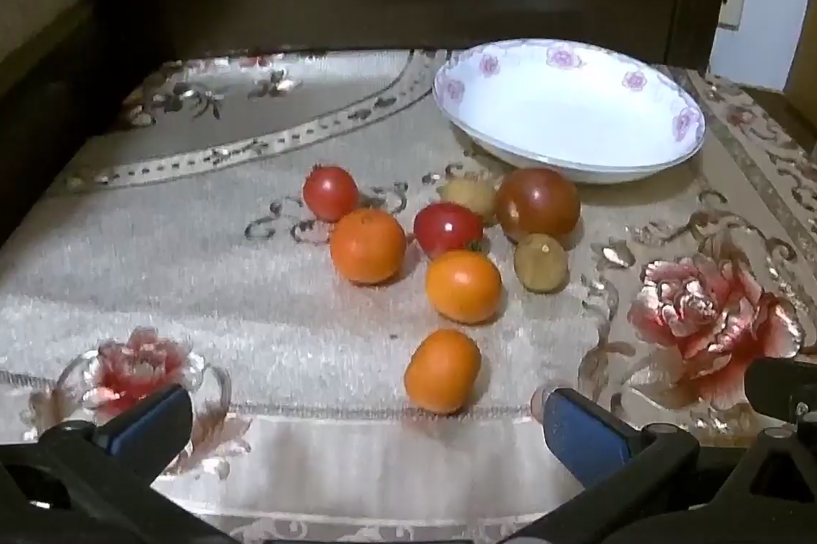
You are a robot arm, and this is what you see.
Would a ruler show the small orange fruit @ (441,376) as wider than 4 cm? no
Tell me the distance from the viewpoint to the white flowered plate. about 34.6 cm
